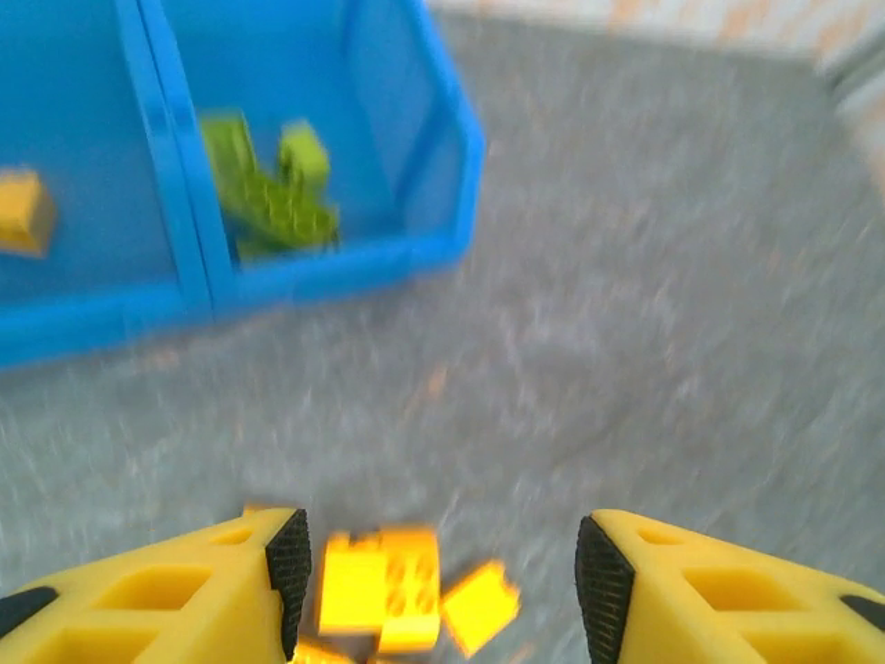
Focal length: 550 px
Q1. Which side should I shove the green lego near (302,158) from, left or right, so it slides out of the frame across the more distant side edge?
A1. left

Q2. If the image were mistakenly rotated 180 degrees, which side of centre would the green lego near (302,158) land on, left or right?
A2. right

